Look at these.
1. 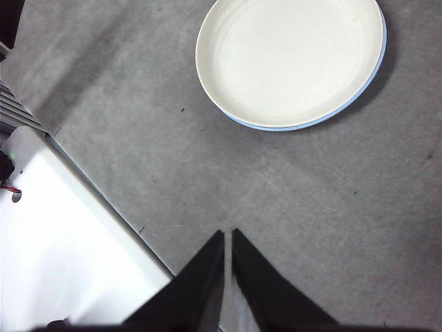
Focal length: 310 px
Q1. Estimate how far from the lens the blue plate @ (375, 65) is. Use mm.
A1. About 303 mm from the camera.

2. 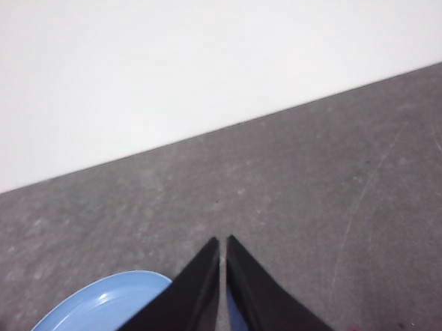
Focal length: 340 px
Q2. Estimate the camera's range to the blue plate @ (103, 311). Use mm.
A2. Roughly 394 mm.

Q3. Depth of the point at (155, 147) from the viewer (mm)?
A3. The point at (155, 147) sits about 760 mm away.

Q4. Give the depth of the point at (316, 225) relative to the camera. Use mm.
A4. About 406 mm.

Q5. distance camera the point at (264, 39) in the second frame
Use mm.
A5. 644 mm or so.

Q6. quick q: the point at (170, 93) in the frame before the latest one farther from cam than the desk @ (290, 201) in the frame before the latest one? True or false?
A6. True

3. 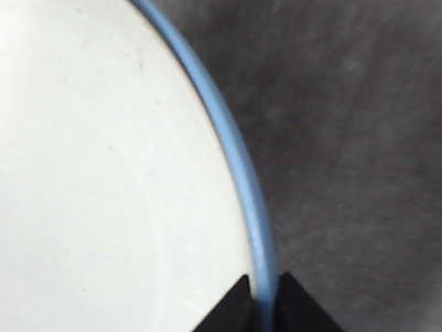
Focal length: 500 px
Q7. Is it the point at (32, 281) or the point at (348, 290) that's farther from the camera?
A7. The point at (348, 290), by depth.

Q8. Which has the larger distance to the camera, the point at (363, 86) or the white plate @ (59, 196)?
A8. The point at (363, 86), I'd say.

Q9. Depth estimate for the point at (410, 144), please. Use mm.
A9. I'd estimate 208 mm.

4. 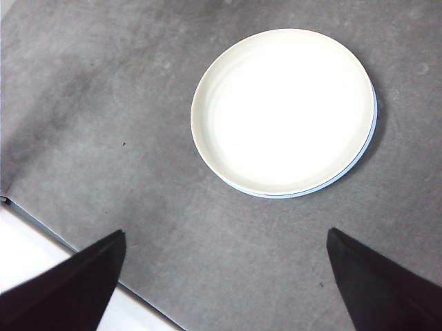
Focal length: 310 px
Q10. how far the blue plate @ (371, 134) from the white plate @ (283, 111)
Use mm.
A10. Approximately 104 mm.

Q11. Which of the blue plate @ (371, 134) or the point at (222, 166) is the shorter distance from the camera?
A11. Closer: the blue plate @ (371, 134)

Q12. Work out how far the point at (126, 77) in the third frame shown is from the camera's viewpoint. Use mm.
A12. Looks like 135 mm.

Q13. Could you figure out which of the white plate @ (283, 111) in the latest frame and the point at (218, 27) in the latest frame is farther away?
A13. It would be the point at (218, 27) in the latest frame.

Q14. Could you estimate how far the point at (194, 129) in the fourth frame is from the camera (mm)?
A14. Roughly 389 mm.

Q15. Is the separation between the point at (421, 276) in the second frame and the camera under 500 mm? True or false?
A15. True

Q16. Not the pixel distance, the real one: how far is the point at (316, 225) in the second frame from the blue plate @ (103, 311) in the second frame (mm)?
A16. Roughly 270 mm in a straight line.

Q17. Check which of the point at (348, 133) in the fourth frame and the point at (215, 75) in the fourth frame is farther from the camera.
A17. That would be the point at (215, 75) in the fourth frame.

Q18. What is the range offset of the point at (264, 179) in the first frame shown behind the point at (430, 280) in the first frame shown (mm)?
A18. 76 mm, approximately.

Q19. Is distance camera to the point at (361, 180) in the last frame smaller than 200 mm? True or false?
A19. False

